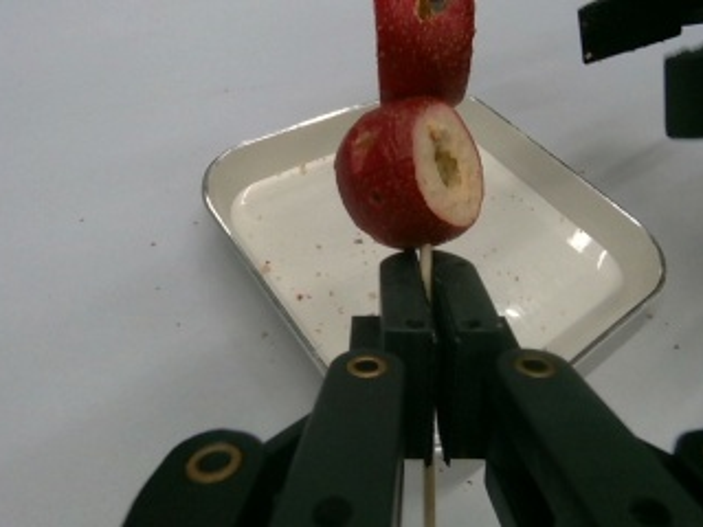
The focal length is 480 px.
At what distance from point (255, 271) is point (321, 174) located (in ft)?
0.24

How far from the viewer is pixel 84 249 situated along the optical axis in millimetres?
188

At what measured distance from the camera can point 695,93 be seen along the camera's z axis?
0.391 ft

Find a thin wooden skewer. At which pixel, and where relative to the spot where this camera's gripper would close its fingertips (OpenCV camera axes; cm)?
(425,264), offset (0.0, -0.7, -1.9)

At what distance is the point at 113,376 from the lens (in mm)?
158

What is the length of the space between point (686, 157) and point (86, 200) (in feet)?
1.02

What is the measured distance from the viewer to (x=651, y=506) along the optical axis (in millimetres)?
46

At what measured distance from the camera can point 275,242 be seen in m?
0.20

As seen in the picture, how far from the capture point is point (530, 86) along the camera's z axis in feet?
0.97

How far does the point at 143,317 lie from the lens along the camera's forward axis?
0.565 feet

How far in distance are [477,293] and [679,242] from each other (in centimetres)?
19.2

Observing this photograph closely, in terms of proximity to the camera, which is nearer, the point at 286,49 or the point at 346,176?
the point at 346,176

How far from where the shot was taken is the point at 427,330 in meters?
0.08

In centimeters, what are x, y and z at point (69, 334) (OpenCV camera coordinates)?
(-9.6, 2.4, 16.6)

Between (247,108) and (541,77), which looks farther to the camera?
(541,77)

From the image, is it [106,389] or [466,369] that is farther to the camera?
[106,389]

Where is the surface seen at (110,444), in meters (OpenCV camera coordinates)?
(-0.072, 0.054, 0.145)

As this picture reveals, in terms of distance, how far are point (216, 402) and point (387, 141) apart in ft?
0.36
